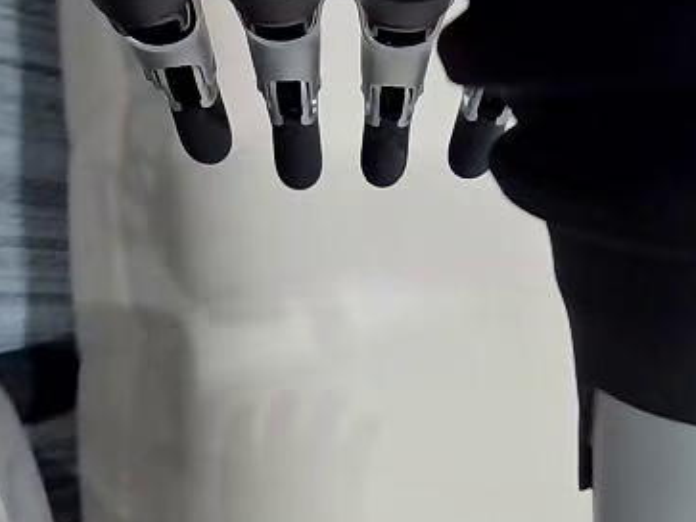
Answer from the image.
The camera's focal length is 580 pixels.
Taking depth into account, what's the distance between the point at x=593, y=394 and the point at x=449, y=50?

about 1.9 inches

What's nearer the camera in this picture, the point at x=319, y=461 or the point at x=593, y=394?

the point at x=593, y=394

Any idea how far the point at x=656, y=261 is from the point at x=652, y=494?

about 1.3 inches

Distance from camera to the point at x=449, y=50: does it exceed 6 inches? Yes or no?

no

